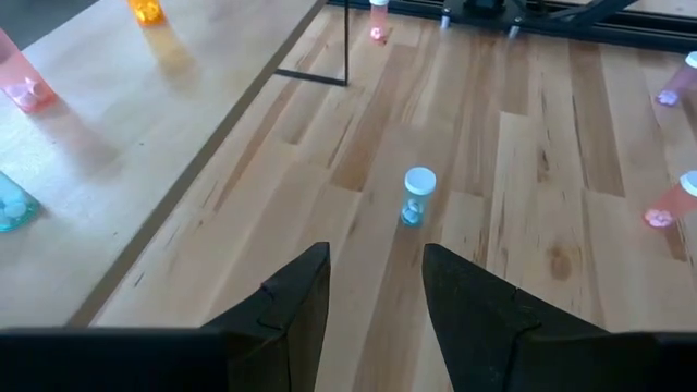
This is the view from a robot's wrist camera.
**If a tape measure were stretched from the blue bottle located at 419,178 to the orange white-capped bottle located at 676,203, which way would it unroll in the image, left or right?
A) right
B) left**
A

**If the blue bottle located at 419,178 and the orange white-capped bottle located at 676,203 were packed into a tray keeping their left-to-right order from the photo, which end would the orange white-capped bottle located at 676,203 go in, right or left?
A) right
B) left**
A

